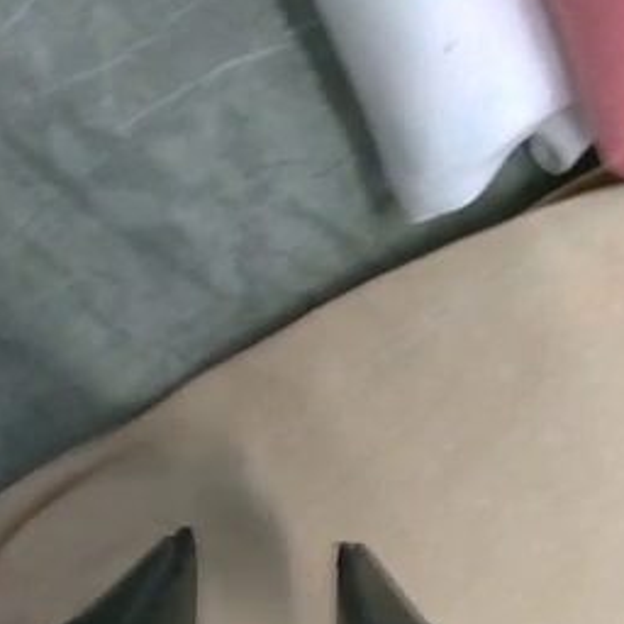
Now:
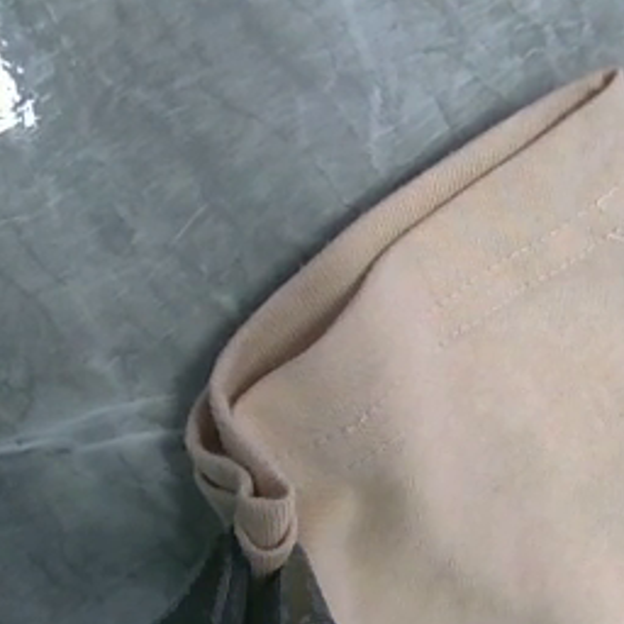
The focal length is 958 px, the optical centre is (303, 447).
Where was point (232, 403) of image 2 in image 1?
out of view
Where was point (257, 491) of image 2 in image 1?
out of view
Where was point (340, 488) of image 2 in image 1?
out of view
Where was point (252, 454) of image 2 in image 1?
out of view
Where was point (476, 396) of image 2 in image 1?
out of view
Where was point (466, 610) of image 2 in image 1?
out of view
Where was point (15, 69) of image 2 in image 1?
out of view
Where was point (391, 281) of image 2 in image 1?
out of view
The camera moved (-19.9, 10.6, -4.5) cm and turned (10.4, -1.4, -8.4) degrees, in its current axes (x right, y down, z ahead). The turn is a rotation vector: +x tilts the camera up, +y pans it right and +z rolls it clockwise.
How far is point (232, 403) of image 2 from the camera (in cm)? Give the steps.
Match in image 1: out of view, so can't triangulate
Depth ≈ 15.0 cm
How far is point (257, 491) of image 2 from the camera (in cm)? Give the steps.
Match in image 1: out of view, so can't triangulate
Depth ≈ 15.4 cm
